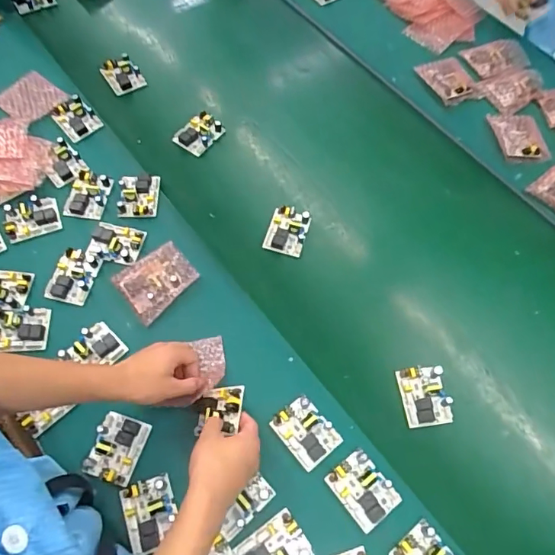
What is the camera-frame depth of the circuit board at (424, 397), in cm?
68.8
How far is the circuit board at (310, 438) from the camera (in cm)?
64.8
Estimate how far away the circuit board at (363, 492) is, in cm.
61.6
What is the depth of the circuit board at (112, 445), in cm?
63.7
